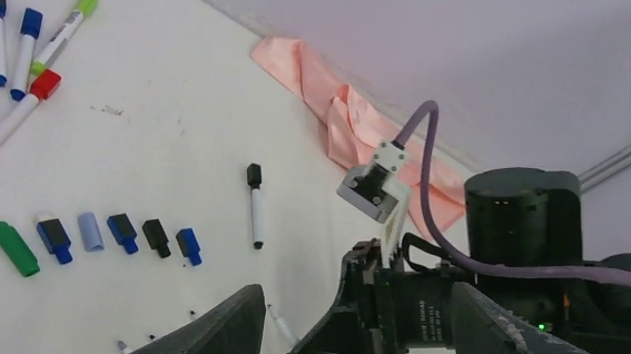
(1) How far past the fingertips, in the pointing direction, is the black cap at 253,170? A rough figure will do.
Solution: 28 centimeters
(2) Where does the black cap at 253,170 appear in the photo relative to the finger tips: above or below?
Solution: Above
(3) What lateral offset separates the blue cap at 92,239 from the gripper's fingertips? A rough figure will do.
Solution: Left 20 centimeters
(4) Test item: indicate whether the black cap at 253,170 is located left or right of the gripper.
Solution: Left
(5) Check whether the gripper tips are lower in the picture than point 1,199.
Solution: Yes
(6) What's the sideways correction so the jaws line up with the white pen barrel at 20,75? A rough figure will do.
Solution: Left 28 centimeters
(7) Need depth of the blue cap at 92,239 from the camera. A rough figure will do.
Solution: 33 centimeters
